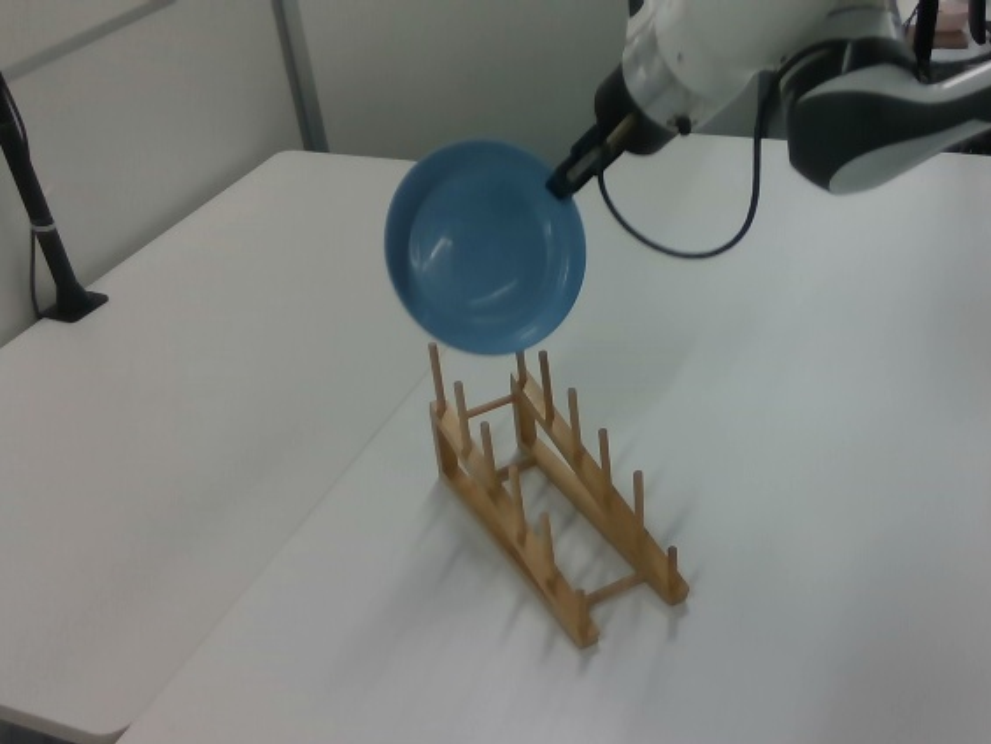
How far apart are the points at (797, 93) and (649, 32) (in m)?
0.120
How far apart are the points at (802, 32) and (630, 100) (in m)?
0.156
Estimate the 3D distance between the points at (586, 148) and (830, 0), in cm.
24.6
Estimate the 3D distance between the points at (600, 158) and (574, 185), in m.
0.031
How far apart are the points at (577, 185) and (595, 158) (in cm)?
2.6
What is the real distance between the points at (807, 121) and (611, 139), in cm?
17.2
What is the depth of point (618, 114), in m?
0.862
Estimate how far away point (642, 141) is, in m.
0.872
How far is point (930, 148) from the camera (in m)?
0.779
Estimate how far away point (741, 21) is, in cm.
73.5
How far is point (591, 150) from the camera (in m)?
0.901
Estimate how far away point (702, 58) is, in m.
0.776
